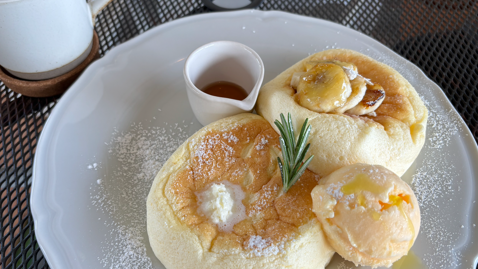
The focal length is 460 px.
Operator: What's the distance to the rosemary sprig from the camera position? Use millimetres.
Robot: 267 millimeters.
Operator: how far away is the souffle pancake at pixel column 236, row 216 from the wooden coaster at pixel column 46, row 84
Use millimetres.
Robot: 182 millimeters.
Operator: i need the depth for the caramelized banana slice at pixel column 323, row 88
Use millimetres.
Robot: 291 millimeters.
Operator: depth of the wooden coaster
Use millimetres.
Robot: 348 millimeters.
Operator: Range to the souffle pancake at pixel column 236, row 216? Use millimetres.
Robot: 270 millimeters.
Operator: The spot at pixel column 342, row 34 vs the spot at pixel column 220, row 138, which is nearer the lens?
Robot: The spot at pixel column 220, row 138.
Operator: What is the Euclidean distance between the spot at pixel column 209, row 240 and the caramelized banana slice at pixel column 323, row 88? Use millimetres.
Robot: 118 millimeters.
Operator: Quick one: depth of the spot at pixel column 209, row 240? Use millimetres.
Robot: 262 millimeters.
